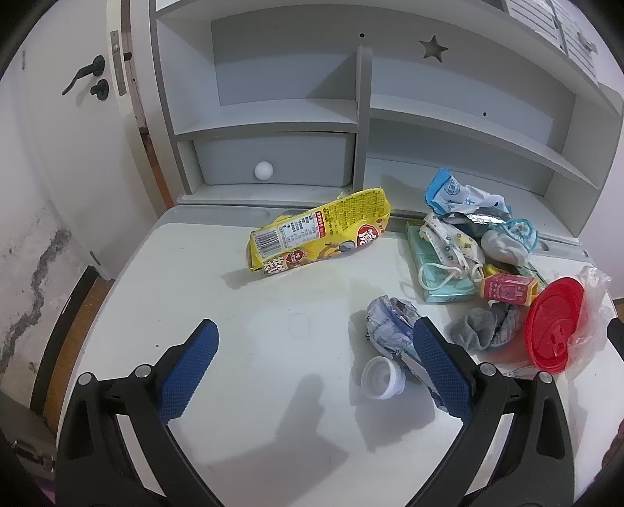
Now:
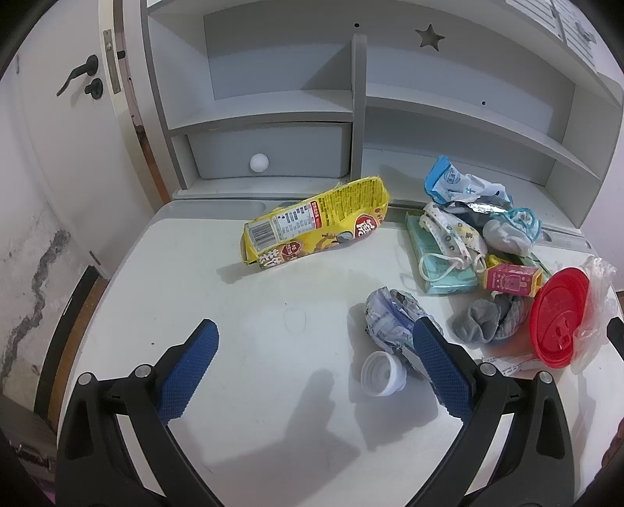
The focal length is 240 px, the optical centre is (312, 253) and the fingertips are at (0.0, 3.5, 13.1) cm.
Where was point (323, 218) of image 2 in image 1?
[327, 228]
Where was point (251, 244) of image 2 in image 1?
[257, 251]
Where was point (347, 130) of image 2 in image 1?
[351, 140]
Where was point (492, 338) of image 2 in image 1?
[488, 345]
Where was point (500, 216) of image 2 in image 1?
[499, 227]
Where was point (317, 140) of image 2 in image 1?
[321, 150]
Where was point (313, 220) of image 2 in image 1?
[317, 230]
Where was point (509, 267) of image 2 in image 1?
[506, 276]
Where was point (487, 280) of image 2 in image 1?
[484, 289]
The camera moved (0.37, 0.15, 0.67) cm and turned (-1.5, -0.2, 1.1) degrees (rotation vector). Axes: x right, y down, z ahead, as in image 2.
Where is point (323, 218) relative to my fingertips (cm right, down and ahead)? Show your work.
In image 1: (327, 228)
Lens distortion: small
Without the rotation = (327, 228) rotated by (1.5, 0.2, -1.1) degrees = (327, 221)
Disparity in x = 327 - 323 = 4 px, too small to triangulate
Estimated depth ≈ 19.4 cm
Right of the camera = (x - centre x) × depth / focal length = (323 - 312) × 19.4 / 240 = 0.9 cm
Down from the camera = (y - centre y) × depth / focal length = (218 - 253) × 19.4 / 240 = -2.8 cm
From the fingertips = (right, down, depth) - fingertips = (0.9, -2.8, 19.4) - (0.0, 3.5, 13.1) = (0.9, -6.3, 6.3) cm
Would the fingertips close on that exact spot? no
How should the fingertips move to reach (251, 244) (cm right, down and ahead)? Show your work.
In image 1: (257, 251)
Lens distortion: small
Without the rotation = (257, 251) rotated by (1.5, 0.2, -1.1) degrees = (258, 246)
Disparity in x = 258 - 251 = 7 px, too small to triangulate
Estimated depth ≈ 18.3 cm
Right of the camera = (x - centre x) × depth / focal length = (251 - 312) × 18.3 / 240 = -4.7 cm
Down from the camera = (y - centre y) × depth / focal length = (244 - 253) × 18.3 / 240 = -0.7 cm
From the fingertips = (right, down, depth) - fingertips = (-4.7, -0.7, 18.3) - (0.0, 3.5, 13.1) = (-4.7, -4.2, 5.2) cm
Would the fingertips close on that exact spot? no
